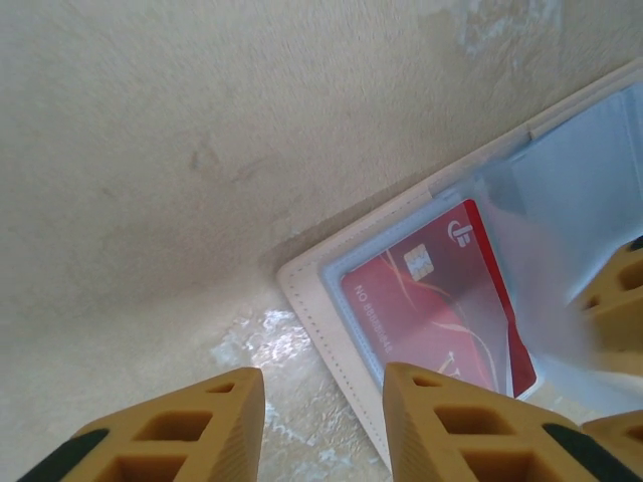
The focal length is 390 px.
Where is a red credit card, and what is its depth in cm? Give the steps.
Position in the image: (429, 300)
Edges: (376, 354), (506, 291)
Size in the image = √((506 - 376)² + (354 - 291)²) = 144 px
True size ≈ 5.4 cm
Depth = focal length · true size / size in the image = 390 · 5.4 / 144 = 14.6 cm
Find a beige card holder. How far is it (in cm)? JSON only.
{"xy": [299, 280], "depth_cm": 12.9}
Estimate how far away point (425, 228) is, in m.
0.131
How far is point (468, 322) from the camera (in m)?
0.142
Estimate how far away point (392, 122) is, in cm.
12.6
